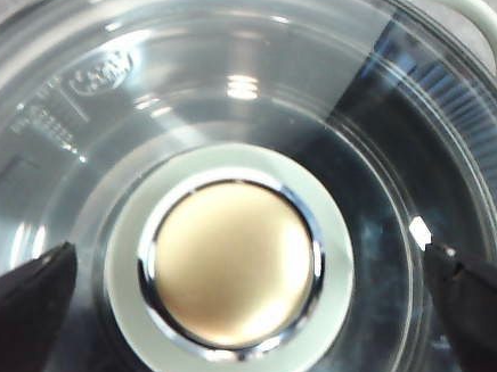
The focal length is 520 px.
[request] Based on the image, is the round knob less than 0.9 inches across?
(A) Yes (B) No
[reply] (B)
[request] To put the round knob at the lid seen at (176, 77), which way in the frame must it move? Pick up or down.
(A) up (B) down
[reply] (A)
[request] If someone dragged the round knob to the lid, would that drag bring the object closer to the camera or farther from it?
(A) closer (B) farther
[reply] (B)
